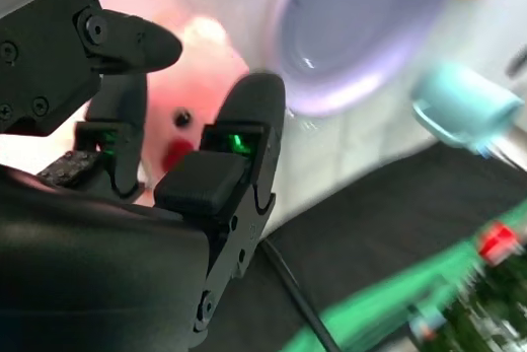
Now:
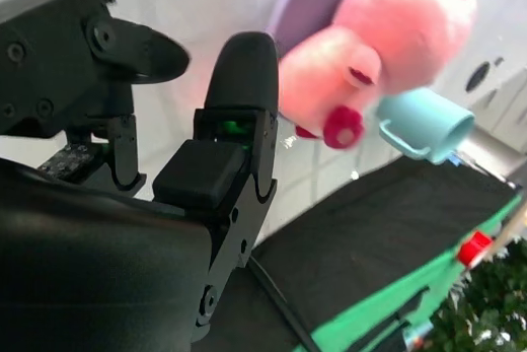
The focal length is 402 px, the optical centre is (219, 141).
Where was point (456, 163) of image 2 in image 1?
[482, 152]
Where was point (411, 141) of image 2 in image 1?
[449, 126]
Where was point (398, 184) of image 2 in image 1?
[420, 170]
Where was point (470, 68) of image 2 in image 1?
[515, 51]
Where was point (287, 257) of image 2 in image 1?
[300, 237]
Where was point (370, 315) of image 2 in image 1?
[380, 301]
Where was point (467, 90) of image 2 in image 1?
[510, 77]
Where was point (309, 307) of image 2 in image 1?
[319, 289]
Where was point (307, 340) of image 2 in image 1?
[315, 322]
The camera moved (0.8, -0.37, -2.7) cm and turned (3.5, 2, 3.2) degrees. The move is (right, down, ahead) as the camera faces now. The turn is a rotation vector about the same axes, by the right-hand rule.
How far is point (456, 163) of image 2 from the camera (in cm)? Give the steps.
In image 1: (482, 152)
Lens distortion: small
Corrected for the turn = (482, 152) rotated by (-3.5, -2, -3.2) degrees = (464, 162)
Parallax in x = 464 − 456 = 8 px, too small to triangulate
Depth by eye ≈ 113.2 cm
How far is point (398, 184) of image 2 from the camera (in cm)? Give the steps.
In image 1: (420, 170)
Lens distortion: small
Corrected for the turn = (420, 170) rotated by (-3.5, -2, -3.2) degrees = (406, 183)
Parallax in x = 406 − 398 = 8 px, too small to triangulate
Depth by eye ≈ 104.7 cm
